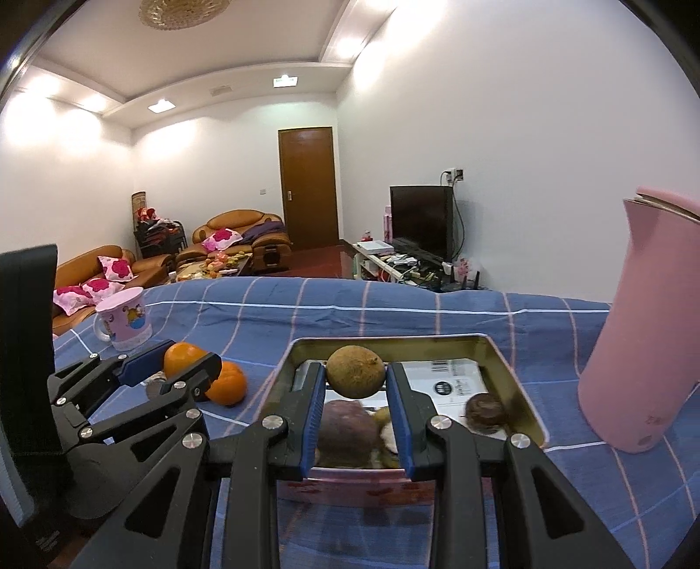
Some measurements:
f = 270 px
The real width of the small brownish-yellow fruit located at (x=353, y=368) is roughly 2.6cm.
